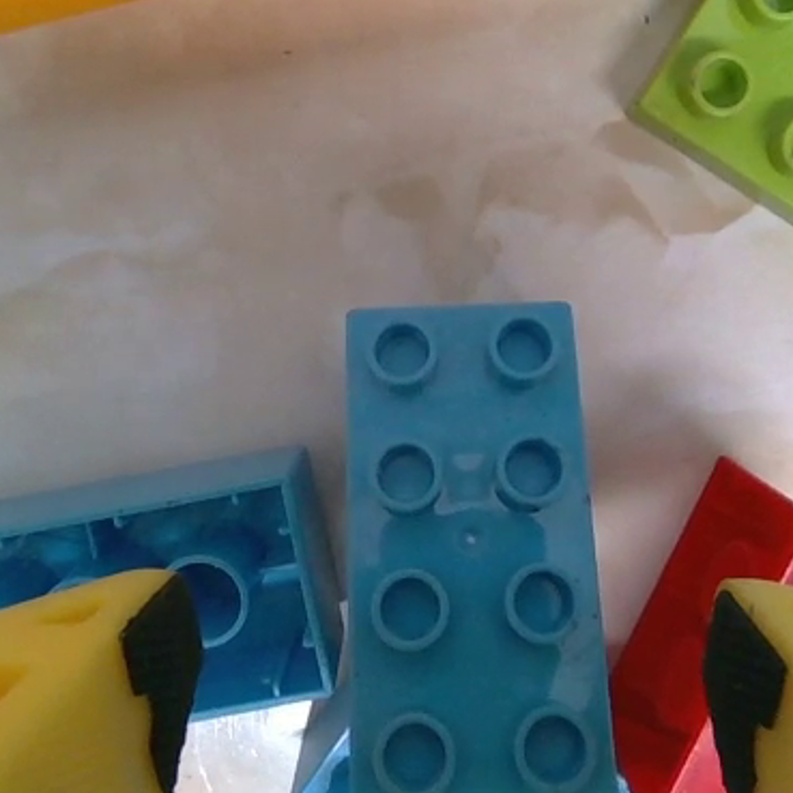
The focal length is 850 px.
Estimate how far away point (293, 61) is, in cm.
13.2
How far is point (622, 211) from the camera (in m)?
0.14
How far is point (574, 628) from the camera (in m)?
0.10
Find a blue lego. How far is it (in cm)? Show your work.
Pixel: (480, 718)
Opposite edges: (348, 562), (593, 559)
Apparent size = √((593 - 348)² + (562 - 559)²) = 245 px
Actual size ≈ 3.1 cm
Depth = focal length × actual size / apparent size = 850 × 3.1 / 245 = 10.8 cm
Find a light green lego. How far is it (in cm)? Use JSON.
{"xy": [789, 87], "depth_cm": 12.4}
